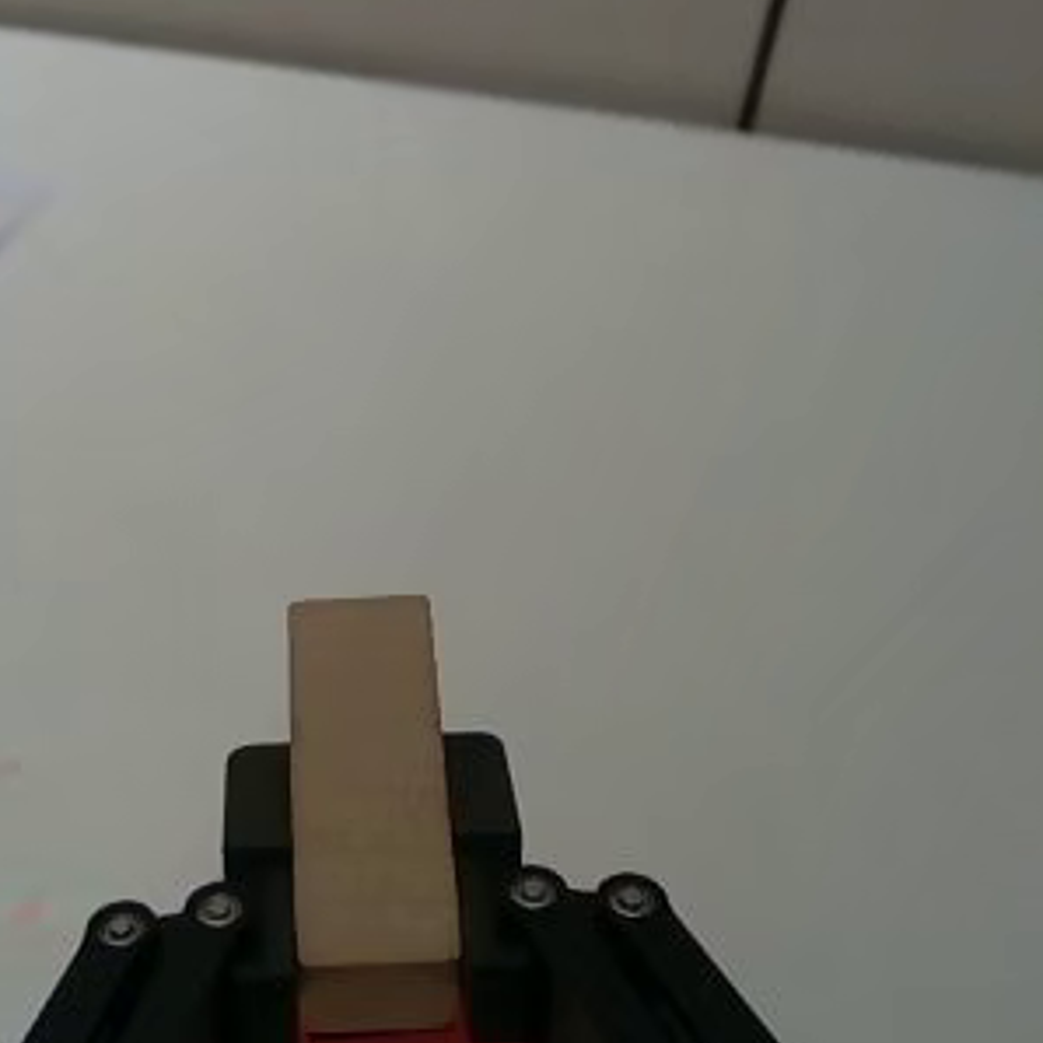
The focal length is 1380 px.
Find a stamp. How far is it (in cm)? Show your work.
Location: (365, 764)
Opposite edges: (360, 600), (382, 1027)
Size in the image = √((382 − 360)² + (1027 − 600)²) = 428 px
Actual size ≈ 4.8 cm
Distance from the camera = focal length × actual size / size in the image = 1380 × 4.8 / 428 = 15.5 cm
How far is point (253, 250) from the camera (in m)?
0.34
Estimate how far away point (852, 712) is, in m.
0.26
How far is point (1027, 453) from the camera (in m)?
0.30
